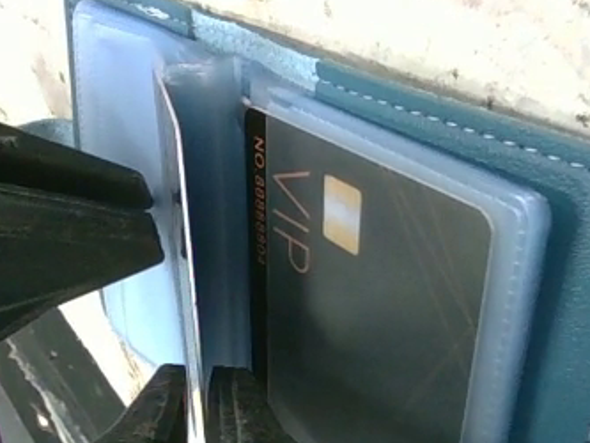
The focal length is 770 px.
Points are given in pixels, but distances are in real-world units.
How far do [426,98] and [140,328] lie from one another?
0.418 ft

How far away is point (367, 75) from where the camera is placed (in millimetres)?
117

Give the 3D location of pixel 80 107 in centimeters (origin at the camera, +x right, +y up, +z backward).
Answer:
(-5.5, 2.9, -19.7)

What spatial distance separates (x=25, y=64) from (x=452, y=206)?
7.12 inches

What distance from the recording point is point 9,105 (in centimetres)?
26.6

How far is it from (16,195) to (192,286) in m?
0.040

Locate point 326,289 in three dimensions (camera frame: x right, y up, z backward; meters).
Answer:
(0.005, -0.012, -0.129)

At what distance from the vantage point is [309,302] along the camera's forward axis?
0.439ft

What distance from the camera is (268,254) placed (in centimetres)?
14.0

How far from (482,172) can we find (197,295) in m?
0.068

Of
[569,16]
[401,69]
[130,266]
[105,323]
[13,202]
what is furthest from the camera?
[105,323]

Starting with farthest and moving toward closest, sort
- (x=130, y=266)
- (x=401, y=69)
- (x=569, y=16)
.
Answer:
1. (x=130, y=266)
2. (x=401, y=69)
3. (x=569, y=16)

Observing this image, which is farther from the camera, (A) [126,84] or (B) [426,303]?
(A) [126,84]

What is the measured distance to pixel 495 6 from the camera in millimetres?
101

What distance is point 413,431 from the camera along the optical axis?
4.79 inches

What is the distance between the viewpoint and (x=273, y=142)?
0.427 ft

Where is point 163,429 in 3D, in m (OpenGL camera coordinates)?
(-0.019, -0.029, -0.105)

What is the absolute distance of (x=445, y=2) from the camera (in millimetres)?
107

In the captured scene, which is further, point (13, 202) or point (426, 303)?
point (13, 202)

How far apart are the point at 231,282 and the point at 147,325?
64 millimetres

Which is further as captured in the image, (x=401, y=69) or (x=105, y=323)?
(x=105, y=323)

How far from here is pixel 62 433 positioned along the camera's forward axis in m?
0.329

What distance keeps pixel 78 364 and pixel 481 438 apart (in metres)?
0.217
